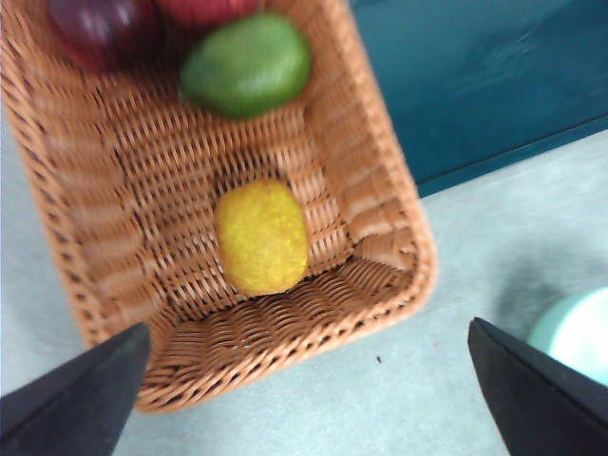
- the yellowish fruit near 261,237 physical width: 5.3 cm
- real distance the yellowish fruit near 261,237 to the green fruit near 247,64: 10.2 cm
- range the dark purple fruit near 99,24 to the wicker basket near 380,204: 18.9 cm
